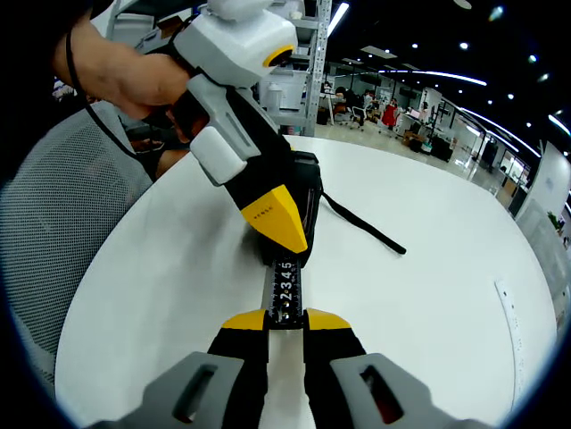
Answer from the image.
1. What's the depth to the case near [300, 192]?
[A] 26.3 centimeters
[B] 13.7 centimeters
B
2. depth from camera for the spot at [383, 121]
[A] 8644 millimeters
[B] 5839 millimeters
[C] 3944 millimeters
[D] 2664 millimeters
C
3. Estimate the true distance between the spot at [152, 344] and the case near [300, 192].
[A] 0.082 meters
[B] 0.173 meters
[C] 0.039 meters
B
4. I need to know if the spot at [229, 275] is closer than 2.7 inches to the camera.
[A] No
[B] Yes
A
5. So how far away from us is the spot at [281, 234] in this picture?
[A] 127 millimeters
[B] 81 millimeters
A
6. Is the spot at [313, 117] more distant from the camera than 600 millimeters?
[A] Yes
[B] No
A
